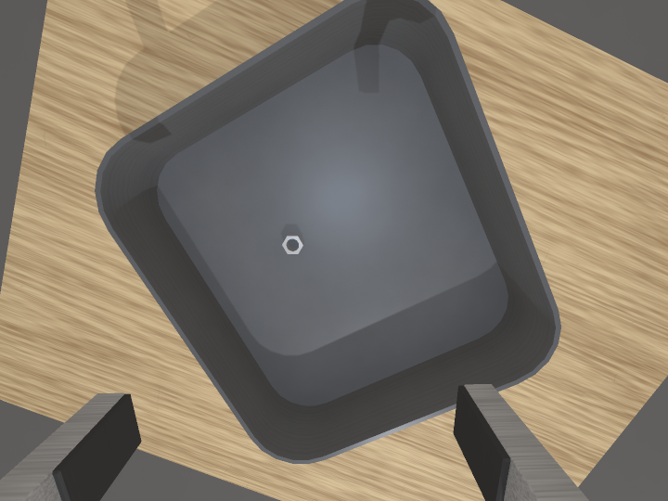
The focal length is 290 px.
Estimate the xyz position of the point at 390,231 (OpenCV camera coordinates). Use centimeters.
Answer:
(3.9, -1.3, 20.1)

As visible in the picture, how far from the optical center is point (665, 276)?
20.5 centimetres

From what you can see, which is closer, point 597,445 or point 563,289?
point 563,289

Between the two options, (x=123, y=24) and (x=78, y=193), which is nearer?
(x=123, y=24)

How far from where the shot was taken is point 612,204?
0.20m

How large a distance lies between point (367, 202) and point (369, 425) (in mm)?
150

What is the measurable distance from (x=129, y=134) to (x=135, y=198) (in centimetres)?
4.7

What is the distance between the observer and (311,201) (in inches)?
7.80

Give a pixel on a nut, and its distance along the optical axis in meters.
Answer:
[289,248], 0.202 meters

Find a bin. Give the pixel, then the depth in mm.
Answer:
[370, 219], 200 mm

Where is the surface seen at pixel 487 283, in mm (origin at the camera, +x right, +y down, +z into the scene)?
(111, 24, 207)

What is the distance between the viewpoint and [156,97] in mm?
189

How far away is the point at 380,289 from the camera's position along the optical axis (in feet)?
0.69

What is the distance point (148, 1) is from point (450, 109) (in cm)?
19.5

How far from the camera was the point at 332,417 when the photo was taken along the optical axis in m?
0.22

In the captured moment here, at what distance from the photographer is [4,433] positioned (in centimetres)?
25.5

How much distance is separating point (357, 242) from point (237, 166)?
0.319 ft

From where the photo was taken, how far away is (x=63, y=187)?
204 mm

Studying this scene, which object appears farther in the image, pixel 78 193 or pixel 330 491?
pixel 330 491
